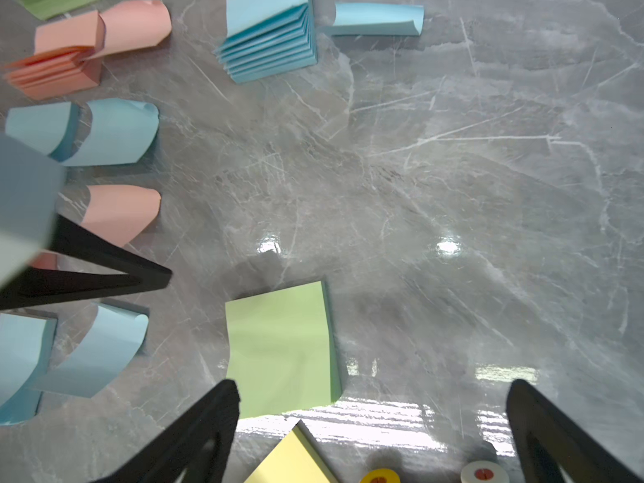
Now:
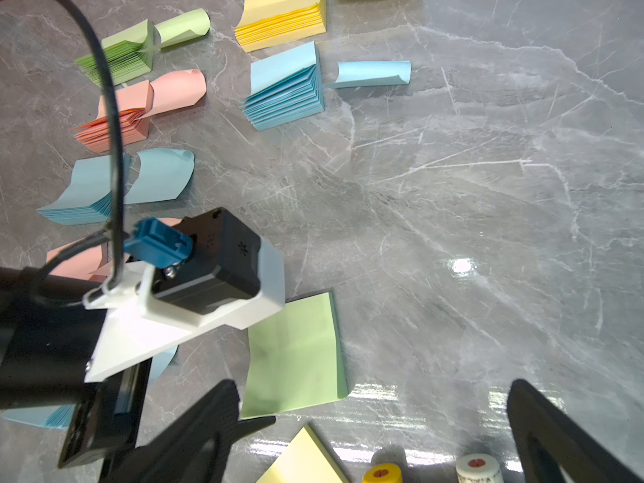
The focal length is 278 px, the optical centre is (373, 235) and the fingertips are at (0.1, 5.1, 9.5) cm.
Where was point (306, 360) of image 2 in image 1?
[295, 356]
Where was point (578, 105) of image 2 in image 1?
[618, 74]
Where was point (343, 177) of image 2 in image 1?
[339, 146]
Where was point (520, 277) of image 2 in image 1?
[539, 271]
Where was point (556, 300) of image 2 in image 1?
[577, 299]
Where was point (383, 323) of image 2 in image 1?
[383, 317]
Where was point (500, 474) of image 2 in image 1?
out of view
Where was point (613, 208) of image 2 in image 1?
out of view
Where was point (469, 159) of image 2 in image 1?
[489, 132]
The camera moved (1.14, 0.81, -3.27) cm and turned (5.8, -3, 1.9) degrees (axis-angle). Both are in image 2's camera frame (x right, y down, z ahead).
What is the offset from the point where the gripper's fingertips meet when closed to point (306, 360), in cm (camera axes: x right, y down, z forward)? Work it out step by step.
In image 1: (295, 356)
Lens distortion: small
Without the rotation = (295, 356) rotated by (-5.8, 3, -1.9) degrees = (312, 392)
Shift in y = 392 − 360 = 32 px
Pixels from centre = 392 − 235 = 157 px
Depth = (focal length × move down − pixels from centre × move ahead) ÷ shift = (278 × 0.81 − 157 × (-3.27)) ÷ 32 = (225.18 − (-513.39)) ÷ 32 = 738.57 ÷ 32 = 23.1 cm
Right of the camera ≈ -5.5 cm
Down from the camera ≈ 9.7 cm
From the fingertips = (right, down, depth) − fingertips = (-5.5, 9.7, 23.1) − (0.1, 5.1, 9.5) = (-5.6, 4.6, 13.6) cm
Is that point where the fingertips would close? no
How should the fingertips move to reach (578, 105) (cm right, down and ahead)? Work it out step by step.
In image 1: (618, 74)
Lens distortion: small
Without the rotation = (618, 74) rotated by (-5.8, 3, -1.9) degrees = (626, 95)
Shift in x = 626 − 578 = 48 px
Pixels from centre = 626 − 373 = 253 px
Depth = (focal length × move right − pixels from centre × move ahead) ÷ shift = (278 × 1.14 − 253 × (-3.27)) ÷ 48 = (316.92 − (-827.31)) ÷ 48 = 1144.23 ÷ 48 = 23.8 cm
Right of the camera ≈ 17.6 cm
Down from the camera ≈ -10.4 cm
From the fingertips = (right, down, depth) − fingertips = (17.6, -10.4, 23.8) − (0.1, 5.1, 9.5) = (17.5, -15.5, 14.3) cm
Is that point where the fingertips would close? no
